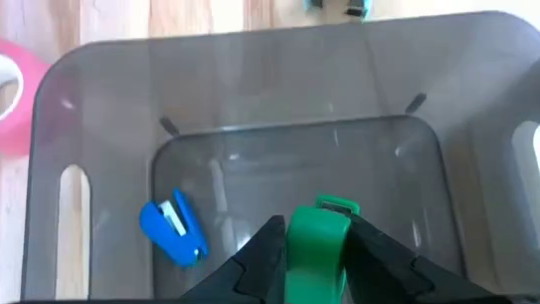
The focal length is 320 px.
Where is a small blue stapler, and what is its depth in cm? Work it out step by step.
Pixel: (170, 228)
Edge pixels: (159, 204), (190, 265)
Size in pixels = sqrt((190 - 159)^2 + (265 - 204)^2) = 68 px
True size: about 3.5 cm
Depth = focal length * true size / size in pixels = 320 * 3.5 / 68 = 16.5 cm
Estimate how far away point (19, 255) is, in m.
0.181
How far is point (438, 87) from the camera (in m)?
0.169
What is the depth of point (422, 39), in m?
0.135
